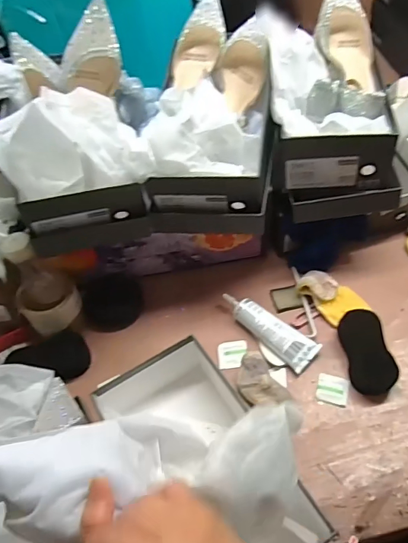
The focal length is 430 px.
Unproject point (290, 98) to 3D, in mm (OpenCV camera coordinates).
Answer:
(125, -247, 627)

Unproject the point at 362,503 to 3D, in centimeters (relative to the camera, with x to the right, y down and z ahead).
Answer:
(19.6, 28.8, 49.8)

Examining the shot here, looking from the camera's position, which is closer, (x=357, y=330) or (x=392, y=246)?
(x=357, y=330)

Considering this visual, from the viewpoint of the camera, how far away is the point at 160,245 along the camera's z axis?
2.333 ft

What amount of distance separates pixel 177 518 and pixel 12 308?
506 millimetres

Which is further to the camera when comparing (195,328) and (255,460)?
(195,328)

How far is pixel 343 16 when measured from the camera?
0.686 m

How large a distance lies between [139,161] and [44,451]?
369 mm

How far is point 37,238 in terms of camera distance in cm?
59.7

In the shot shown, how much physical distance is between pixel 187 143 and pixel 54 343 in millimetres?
372

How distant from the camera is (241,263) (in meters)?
0.764

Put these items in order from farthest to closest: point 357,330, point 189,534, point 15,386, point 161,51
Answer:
1. point 161,51
2. point 357,330
3. point 15,386
4. point 189,534

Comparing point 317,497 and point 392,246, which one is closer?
point 317,497

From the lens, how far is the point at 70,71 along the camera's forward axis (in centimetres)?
63.1

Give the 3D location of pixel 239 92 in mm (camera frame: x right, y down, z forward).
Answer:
(55, -270, 670)

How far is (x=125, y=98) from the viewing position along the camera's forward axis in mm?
743

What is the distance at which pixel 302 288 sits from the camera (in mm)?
687

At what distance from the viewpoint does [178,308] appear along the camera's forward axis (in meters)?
0.723

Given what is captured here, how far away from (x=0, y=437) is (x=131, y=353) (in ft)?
0.720

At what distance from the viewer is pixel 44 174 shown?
52.8 centimetres

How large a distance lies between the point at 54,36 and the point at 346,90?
48.0 cm

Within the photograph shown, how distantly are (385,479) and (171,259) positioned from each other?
1.525 ft

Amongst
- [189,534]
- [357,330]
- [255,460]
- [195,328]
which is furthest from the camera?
[195,328]
